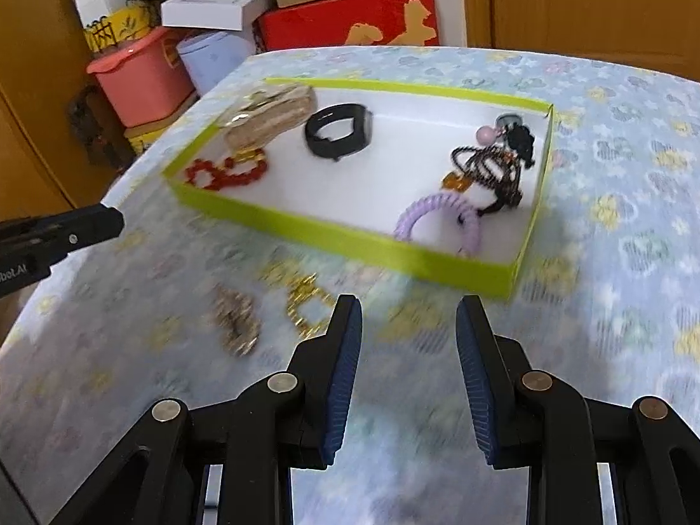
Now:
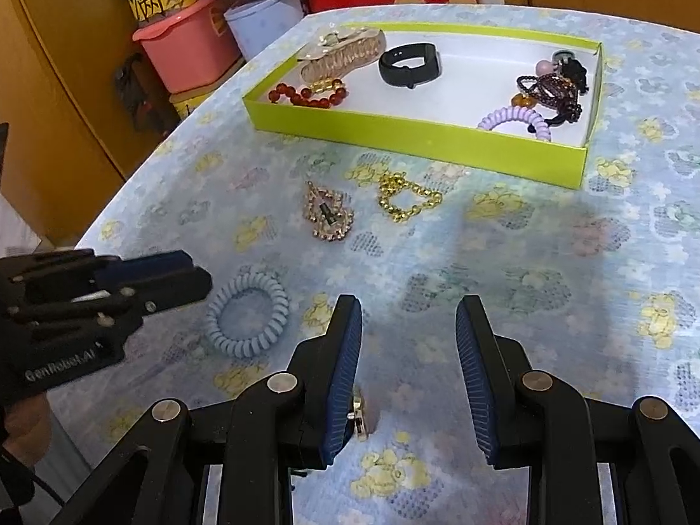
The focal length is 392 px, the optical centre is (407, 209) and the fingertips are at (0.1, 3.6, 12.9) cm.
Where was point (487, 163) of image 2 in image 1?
[406, 265]
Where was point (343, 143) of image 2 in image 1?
[259, 231]
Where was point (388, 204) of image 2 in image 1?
[296, 314]
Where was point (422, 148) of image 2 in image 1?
[335, 247]
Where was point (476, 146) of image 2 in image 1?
[390, 250]
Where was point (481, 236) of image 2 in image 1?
[393, 360]
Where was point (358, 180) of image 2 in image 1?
[269, 281]
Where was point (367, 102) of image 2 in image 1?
[287, 181]
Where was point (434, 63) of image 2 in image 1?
[362, 132]
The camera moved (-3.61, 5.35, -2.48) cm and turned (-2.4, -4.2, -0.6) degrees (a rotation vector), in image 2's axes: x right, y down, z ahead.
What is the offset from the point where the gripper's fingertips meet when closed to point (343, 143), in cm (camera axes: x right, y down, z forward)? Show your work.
Match in image 1: (259, 231)
Lens distortion: small
Without the rotation = (259, 231) rotated by (2.4, 4.2, 0.6) degrees = (291, 213)
Disparity in y = 213 − 143 = 70 px
Pixels from centre = 213 − 209 = 4 px
Depth = (focal length × move down − pixels from centre × move ahead) / disparity = (392 × 5.35 − 4 × (-2.48)) / 70 = (2097.2 − (-9.92)) / 70 = 2107.12 / 70 = 30.1 cm
Right of the camera ≈ -5.0 cm
Down from the camera ≈ -5.2 cm
Offset = (right, down, depth) − fingertips = (-5.0, -5.2, 30.1) − (0.1, 3.6, 12.9) = (-5.1, -8.8, 17.2) cm
Would the fingertips close on that exact spot? no
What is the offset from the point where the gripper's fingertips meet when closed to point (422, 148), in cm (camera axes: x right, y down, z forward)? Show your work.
Match in image 1: (335, 247)
Lens distortion: small
Without the rotation = (335, 247) rotated by (2.4, 4.2, 0.6) degrees = (364, 230)
Disparity in y = 230 − 148 = 82 px
Pixels from centre = 230 − 209 = 21 px
Depth = (focal length × move down − pixels from centre × move ahead) / disparity = (392 × 5.35 − 21 × (-2.48)) / 82 = (2097.2 − (-52.08)) / 82 = 2149.28 / 82 = 26.2 cm
Right of the camera = (x − centre x) × depth / focal length = (422 − 407) × 26.2 / 392 = 1.0 cm
Down from the camera = (y − centre y) × depth / focal length = (148 − 209) × 26.2 / 392 = -4.1 cm
Offset = (right, down, depth) − fingertips = (1.0, -4.1, 26.2) − (0.1, 3.6, 12.9) = (0.9, -7.7, 13.3) cm
Would the fingertips close on that exact spot? no
